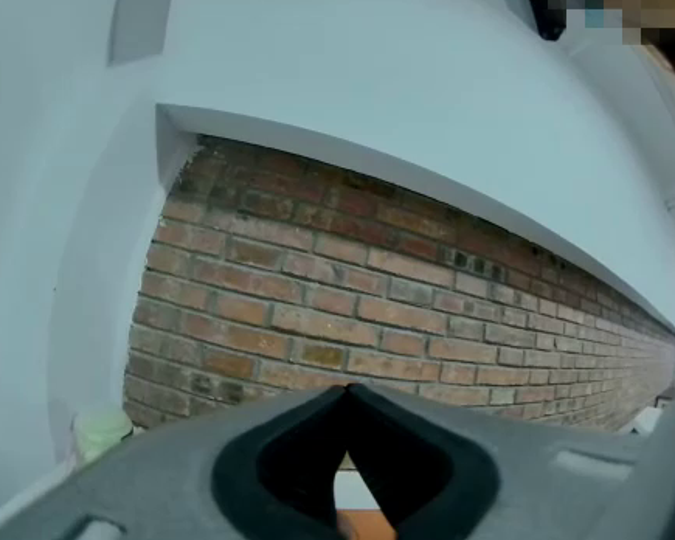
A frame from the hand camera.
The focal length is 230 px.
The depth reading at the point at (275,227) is fifty centimetres.
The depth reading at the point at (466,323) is fifty-five centimetres.
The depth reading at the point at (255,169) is fifty-one centimetres.
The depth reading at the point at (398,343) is fifty-one centimetres.
